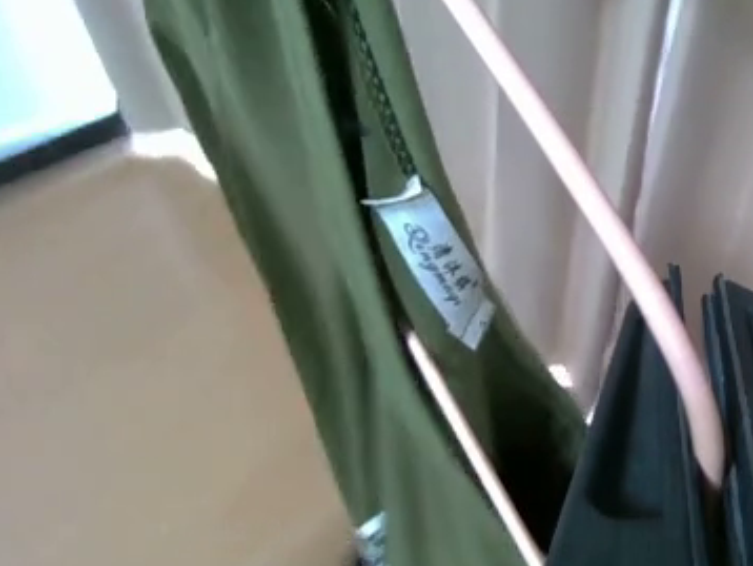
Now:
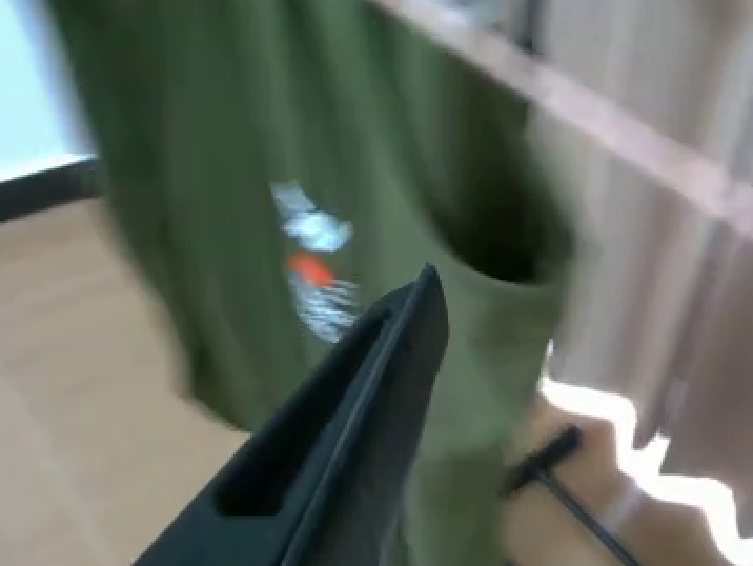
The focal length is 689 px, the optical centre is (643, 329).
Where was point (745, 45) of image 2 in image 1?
[631, 5]
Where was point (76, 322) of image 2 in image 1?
out of view
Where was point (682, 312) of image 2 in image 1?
[605, 281]
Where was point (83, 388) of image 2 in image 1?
out of view
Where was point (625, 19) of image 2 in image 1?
out of view
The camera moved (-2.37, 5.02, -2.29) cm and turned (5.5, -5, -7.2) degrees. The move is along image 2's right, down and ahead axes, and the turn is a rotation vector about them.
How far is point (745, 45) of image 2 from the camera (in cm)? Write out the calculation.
Match in image 1: (631, 5)
Lens distortion: small
With the camera's turn undone = (631, 5) rotated by (-5.5, 5, 7.2) degrees = (726, 86)
Disparity in y = 86 - 45 = 41 px
Pixels from centre = 86 - 329 = -243 px
Depth = (focal length * move down - pixels from centre * move ahead) / disparity = (689 * 5.02 - (-243) * (-2.29)) / 41 = (3458.78 - 556.47) / 41 = 2902.31 / 41 = 70.8 cm
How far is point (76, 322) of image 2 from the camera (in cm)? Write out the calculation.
Match in image 1: out of view, so can't triangulate
Estimated depth: about 131.0 cm
